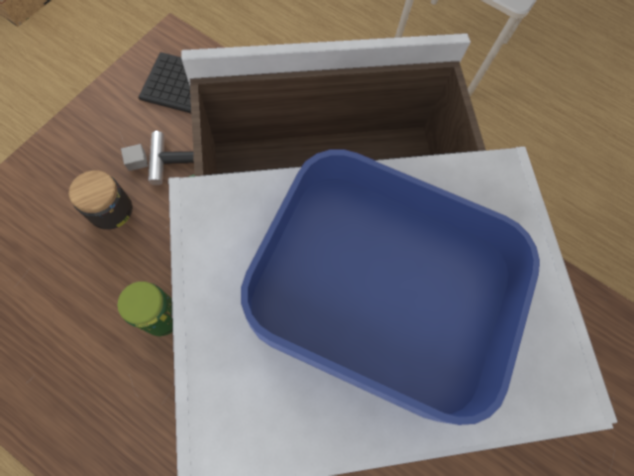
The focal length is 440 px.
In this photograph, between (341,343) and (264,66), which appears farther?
(264,66)

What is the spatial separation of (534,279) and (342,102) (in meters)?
0.305

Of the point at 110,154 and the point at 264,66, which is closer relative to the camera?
the point at 264,66

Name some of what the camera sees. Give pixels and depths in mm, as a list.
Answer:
- jar (100, 199): 781 mm
- tray (394, 288): 357 mm
- block (134, 157): 887 mm

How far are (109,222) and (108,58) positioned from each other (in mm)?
1360

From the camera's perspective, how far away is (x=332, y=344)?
0.338m

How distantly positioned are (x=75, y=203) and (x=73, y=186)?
3.4cm

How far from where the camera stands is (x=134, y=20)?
1940mm

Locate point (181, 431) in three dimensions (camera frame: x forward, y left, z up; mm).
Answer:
(313, 96, -138)

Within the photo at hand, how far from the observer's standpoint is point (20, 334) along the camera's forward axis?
78.5 centimetres

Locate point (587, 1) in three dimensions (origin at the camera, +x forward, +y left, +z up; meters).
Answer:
(2.165, -1.331, 1.161)

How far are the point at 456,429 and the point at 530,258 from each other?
14.0 centimetres

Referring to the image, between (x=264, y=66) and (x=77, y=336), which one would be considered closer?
(x=264, y=66)

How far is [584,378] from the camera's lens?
345 millimetres

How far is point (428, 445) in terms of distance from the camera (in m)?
0.321

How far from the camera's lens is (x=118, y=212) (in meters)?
0.822

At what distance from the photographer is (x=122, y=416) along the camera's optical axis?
0.751m

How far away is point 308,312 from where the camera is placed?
34.5 centimetres
